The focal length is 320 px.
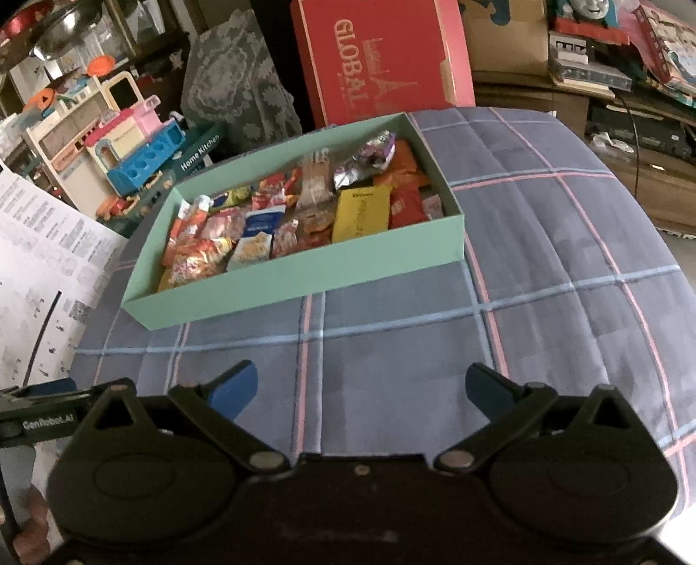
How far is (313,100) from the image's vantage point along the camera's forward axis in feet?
1.990

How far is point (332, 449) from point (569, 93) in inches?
30.86

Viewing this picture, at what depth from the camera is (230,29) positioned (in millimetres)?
799

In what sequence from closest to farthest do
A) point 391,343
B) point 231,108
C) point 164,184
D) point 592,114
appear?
point 391,343 → point 592,114 → point 164,184 → point 231,108

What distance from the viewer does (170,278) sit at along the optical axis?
1.029 ft

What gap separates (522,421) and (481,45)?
0.760 meters

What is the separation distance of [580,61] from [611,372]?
0.702 m

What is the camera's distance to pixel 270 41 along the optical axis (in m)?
0.683

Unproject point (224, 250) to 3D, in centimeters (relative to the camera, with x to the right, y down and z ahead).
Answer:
(-15.7, -4.2, 34.8)

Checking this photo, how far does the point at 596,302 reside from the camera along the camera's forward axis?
0.778ft

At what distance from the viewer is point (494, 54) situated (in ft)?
1.751

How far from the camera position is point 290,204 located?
38.2 centimetres

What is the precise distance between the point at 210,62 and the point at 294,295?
1114 mm

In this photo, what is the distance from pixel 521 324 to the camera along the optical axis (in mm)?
247

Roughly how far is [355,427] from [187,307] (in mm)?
218

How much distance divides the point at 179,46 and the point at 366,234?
135.4 centimetres

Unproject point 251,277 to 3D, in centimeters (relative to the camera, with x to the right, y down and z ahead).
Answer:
(-10.2, -1.0, 28.9)

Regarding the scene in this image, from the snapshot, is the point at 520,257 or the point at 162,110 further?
the point at 162,110

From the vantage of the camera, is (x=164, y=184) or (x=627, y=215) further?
(x=164, y=184)

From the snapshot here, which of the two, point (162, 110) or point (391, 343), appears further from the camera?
point (162, 110)

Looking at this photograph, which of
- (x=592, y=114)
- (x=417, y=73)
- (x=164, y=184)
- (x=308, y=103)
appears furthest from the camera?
(x=308, y=103)

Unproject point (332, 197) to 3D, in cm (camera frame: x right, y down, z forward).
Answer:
(-3.3, -10.4, 36.5)

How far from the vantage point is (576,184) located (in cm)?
32.9
